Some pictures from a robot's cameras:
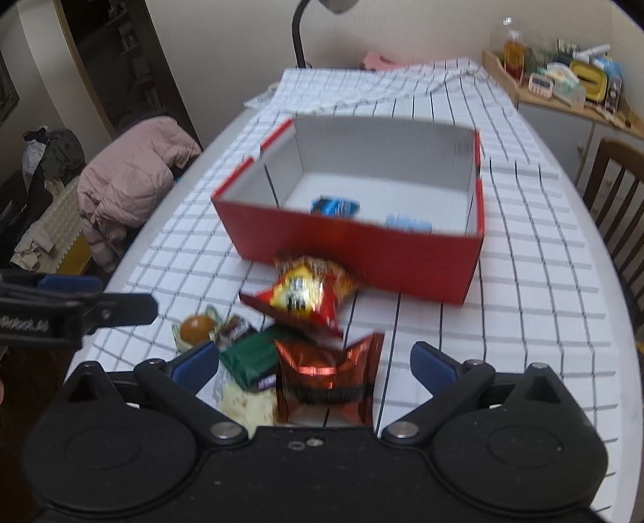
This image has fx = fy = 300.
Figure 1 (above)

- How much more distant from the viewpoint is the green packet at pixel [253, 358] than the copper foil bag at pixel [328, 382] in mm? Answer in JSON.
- {"estimate_mm": 54}
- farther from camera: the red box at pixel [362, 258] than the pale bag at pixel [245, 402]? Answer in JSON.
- {"estimate": true}
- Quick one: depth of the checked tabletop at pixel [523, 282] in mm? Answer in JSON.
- {"estimate_mm": 296}
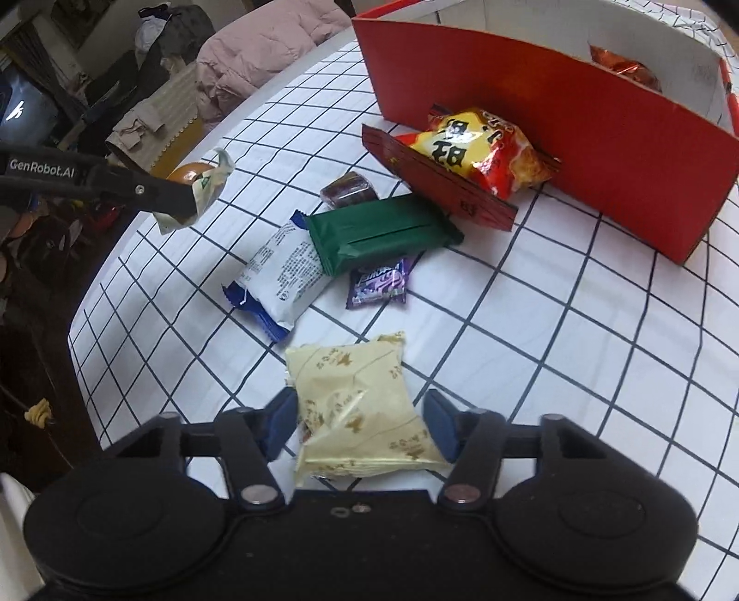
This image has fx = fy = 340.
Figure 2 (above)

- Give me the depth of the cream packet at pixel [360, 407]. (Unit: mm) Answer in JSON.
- {"estimate_mm": 133}
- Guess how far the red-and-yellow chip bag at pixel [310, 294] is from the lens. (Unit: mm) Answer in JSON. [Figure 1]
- {"estimate_mm": 269}
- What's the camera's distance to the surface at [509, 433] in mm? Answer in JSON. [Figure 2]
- {"estimate_mm": 82}
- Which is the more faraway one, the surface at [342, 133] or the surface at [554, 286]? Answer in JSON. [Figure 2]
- {"estimate": "surface at [342, 133]"}
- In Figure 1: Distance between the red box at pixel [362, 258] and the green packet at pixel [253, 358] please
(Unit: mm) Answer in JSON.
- {"estimate_mm": 144}
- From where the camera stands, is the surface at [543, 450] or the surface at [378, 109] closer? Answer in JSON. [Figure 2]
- {"estimate": "surface at [543, 450]"}
